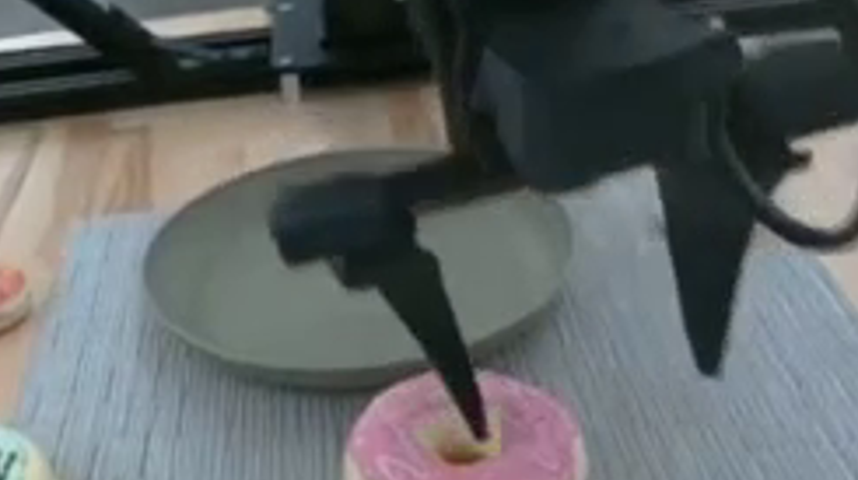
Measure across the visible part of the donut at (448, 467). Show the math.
Actual span ≈ 8.2 cm
Endpoints: (344, 467), (586, 467)
Apparent span = 586 − 344 = 242 px
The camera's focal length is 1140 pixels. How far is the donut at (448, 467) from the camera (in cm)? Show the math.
Distance from the camera = focal length × actual span ÷ apparent span = 1140 × 8.2 ÷ 242 = 38.6 cm
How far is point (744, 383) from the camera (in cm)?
44.3
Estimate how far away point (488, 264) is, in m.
0.52
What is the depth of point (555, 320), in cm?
49.5
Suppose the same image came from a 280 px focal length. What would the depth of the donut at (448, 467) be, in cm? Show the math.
Distance from the camera = focal length × actual span ÷ apparent span = 280 × 8.2 ÷ 242 = 9.5 cm
